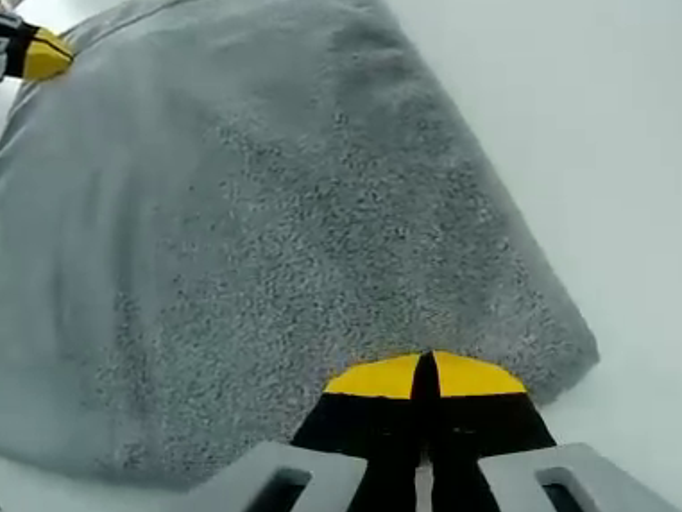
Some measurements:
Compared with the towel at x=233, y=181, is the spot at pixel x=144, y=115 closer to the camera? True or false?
False.

